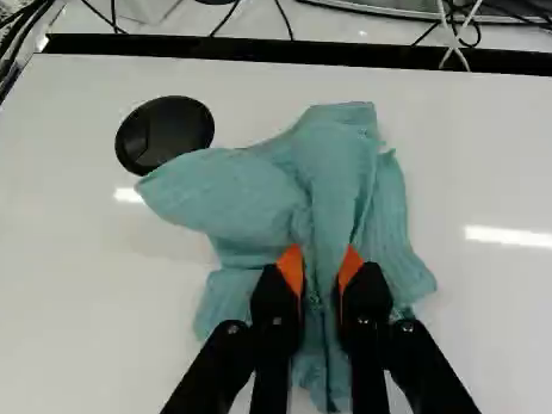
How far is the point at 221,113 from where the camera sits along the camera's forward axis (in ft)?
0.904

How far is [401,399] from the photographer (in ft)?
0.541

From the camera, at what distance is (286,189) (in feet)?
0.596

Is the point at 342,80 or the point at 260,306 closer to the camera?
the point at 260,306

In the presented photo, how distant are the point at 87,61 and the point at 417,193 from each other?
360mm

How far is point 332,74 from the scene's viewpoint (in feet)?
0.903

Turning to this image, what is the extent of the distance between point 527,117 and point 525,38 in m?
0.100

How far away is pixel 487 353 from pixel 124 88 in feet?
1.250

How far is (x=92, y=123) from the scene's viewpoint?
0.294 metres

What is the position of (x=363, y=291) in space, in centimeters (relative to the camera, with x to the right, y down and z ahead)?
(4.0, 3.9, 12.6)

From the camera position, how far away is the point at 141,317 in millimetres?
213

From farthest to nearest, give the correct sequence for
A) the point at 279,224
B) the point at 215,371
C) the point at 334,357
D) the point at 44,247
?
the point at 44,247 > the point at 279,224 > the point at 334,357 > the point at 215,371

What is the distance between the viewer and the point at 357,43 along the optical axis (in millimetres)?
282

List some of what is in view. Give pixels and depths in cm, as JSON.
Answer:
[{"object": "round black cap", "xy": [163, 133], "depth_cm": 27.5}, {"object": "green towel", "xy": [327, 166], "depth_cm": 17.5}]

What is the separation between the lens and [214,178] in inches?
7.70

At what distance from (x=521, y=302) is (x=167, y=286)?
250 mm

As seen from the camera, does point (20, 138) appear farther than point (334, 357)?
Yes

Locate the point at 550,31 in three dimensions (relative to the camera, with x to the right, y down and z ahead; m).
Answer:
(0.282, -0.182, 0.248)
